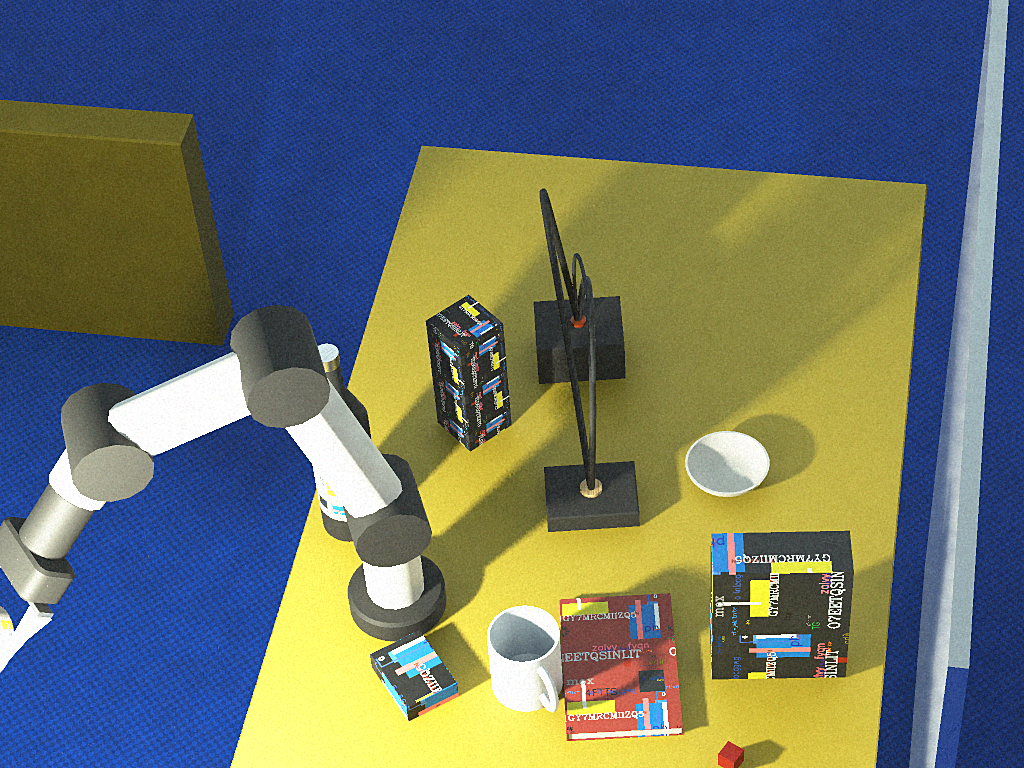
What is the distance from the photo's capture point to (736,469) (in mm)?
2979

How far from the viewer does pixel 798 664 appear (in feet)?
8.984

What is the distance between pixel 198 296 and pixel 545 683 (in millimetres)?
1826

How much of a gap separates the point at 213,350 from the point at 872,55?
152.5cm

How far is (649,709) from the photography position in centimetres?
272.2

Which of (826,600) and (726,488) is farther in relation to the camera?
(726,488)

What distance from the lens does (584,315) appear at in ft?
10.147

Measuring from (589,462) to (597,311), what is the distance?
0.293 meters

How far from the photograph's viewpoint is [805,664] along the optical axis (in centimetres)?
273.8

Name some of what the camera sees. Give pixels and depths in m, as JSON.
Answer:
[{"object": "box", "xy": [414, 675], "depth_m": 2.758}, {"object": "block", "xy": [730, 756], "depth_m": 2.664}]

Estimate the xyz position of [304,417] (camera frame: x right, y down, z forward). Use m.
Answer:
(-0.222, 0.036, 2.521)

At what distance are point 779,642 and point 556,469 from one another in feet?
1.333

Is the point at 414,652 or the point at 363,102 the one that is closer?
the point at 414,652

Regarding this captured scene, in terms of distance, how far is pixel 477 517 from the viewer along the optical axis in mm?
2954

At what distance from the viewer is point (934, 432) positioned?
13.684 ft

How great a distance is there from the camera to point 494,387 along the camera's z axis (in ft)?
9.791

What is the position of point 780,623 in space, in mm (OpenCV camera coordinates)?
(306, 273, 2682)
